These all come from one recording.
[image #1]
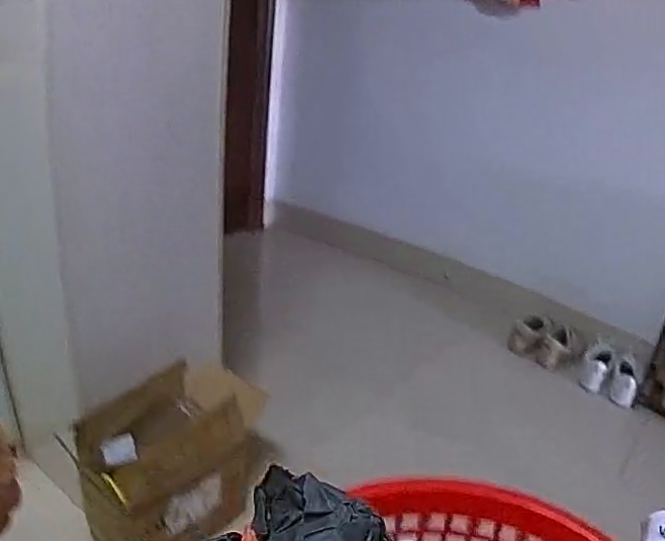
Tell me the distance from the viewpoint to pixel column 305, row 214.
Roughly 2.40 metres.
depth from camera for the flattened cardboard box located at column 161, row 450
Around 0.92 metres.
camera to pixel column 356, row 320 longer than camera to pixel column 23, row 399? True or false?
true
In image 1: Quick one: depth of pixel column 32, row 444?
About 1.11 metres.
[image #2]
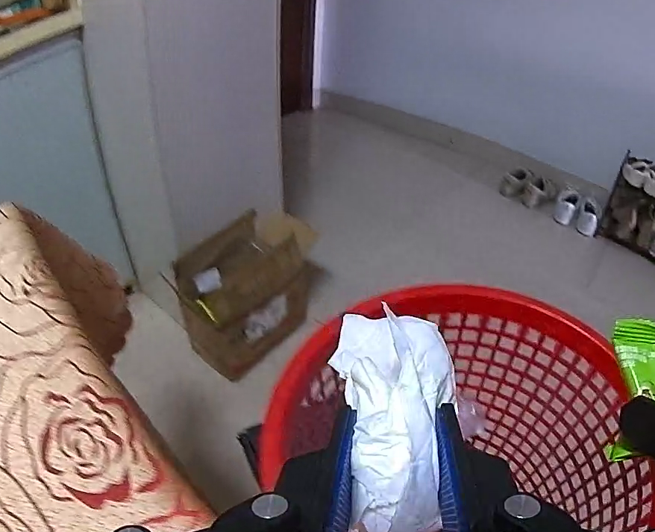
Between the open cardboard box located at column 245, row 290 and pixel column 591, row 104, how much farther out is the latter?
About 0.52 metres.
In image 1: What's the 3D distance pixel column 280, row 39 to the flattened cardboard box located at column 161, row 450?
The distance is about 1.74 metres.
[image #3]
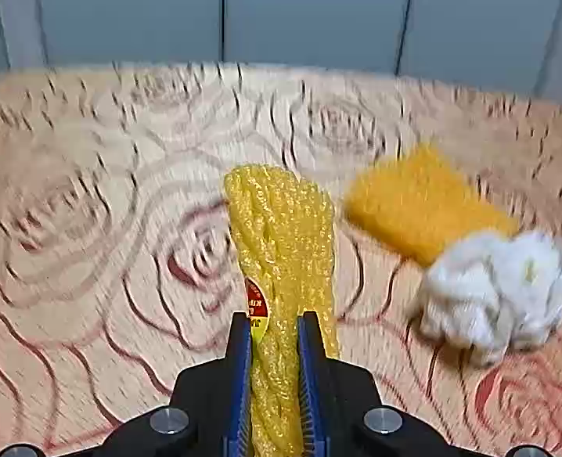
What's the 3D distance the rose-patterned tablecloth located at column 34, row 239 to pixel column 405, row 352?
approx 0.19 metres
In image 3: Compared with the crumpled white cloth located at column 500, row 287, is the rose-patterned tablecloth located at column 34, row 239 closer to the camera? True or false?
false
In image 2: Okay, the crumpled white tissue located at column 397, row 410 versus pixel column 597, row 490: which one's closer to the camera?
The crumpled white tissue located at column 397, row 410 is closest.
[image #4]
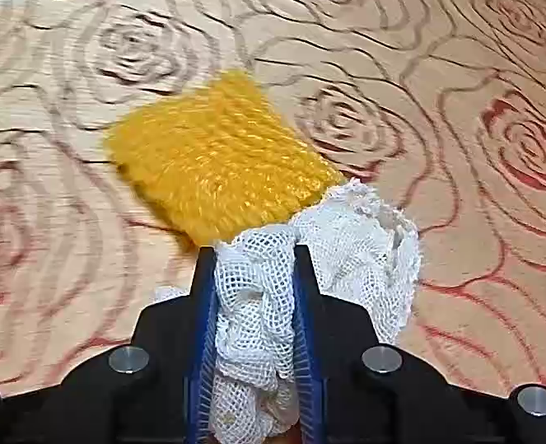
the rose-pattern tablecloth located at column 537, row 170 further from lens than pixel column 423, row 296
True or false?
true
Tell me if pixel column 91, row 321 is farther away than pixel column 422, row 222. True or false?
false
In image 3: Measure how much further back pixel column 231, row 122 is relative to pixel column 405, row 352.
Estimated 0.13 metres.
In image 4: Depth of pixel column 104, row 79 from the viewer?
0.24 metres, roughly.
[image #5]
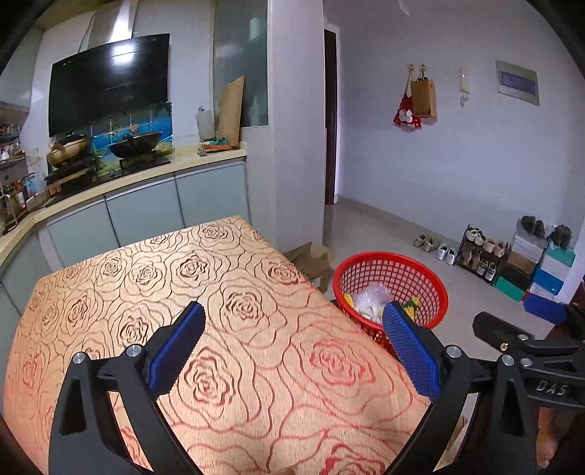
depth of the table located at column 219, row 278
Roughly 0.36 metres.
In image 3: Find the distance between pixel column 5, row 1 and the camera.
Approximately 0.74 metres.
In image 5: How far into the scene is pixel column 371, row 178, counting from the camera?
The depth is 2.11 metres.
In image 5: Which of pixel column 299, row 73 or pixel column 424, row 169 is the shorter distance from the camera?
Pixel column 299, row 73, by the look of it.
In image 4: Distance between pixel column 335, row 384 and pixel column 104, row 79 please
I get 0.21 metres.
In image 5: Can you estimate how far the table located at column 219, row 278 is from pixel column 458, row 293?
I'd say 1.49 metres.
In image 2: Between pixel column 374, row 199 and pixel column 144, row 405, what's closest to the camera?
Should be pixel column 144, row 405.
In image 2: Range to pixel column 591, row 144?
Close to 1.54 metres.
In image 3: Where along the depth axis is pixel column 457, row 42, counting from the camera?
0.91 metres or so.
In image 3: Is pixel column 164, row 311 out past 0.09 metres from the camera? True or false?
true
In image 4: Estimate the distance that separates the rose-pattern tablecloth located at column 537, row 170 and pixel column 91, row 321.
Straight line: 0.20 metres.
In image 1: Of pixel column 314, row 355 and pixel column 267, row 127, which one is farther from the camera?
I'd go with pixel column 267, row 127.
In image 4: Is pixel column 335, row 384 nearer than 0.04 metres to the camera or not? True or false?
false
